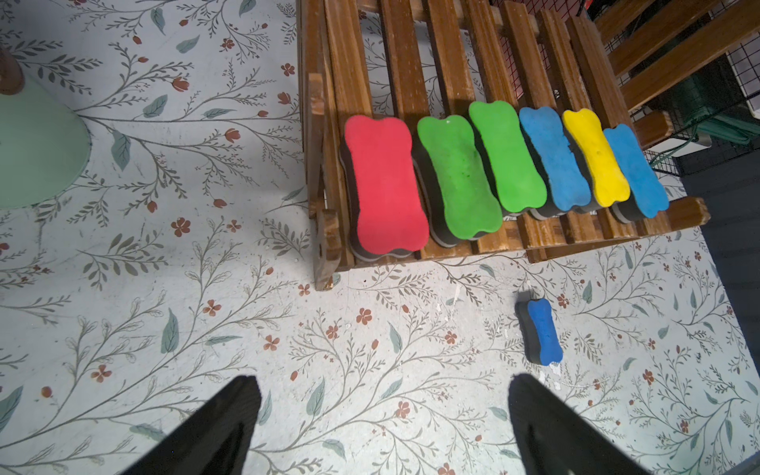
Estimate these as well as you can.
- What's the camera's distance to the blue eraser seen at (539, 121)?
A) 0.101 metres B) 0.058 metres C) 0.178 metres
- C) 0.178 metres
- Check which of the yellow eraser seen at (610, 189) and the red eraser seen at (392, 223) is farther from the camera.
A) the red eraser B) the yellow eraser
- B) the yellow eraser
- What is the longest measurement of the red eraser seen at (392, 223)?
A) 0.035 metres B) 0.065 metres
- B) 0.065 metres
